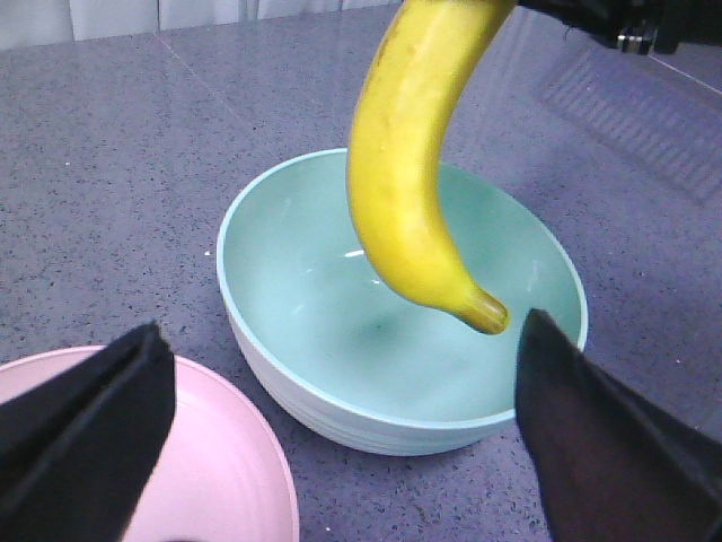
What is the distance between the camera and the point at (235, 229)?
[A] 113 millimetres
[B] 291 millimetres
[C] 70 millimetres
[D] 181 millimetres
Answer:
B
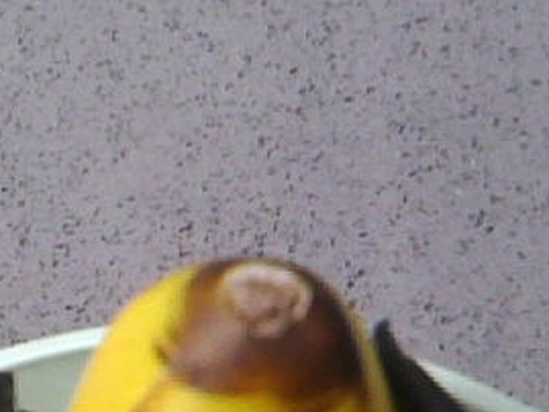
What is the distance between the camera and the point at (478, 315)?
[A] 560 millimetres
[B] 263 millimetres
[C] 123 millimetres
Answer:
B
